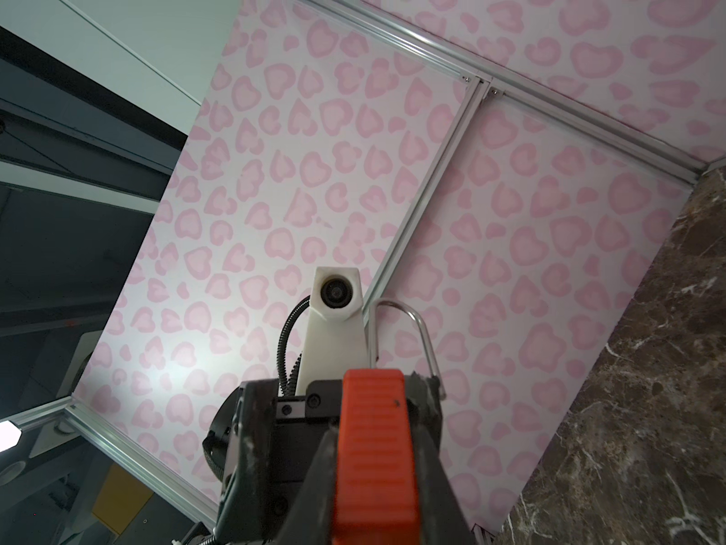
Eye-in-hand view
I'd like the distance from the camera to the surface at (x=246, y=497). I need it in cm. approximately 12.3 cm
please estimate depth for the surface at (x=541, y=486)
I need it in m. approximately 0.480 m
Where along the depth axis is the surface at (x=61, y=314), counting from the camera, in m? approximately 2.134 m
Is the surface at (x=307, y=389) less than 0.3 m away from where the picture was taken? yes
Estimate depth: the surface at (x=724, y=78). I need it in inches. approximately 14.7 in
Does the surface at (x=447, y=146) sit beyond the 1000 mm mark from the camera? no
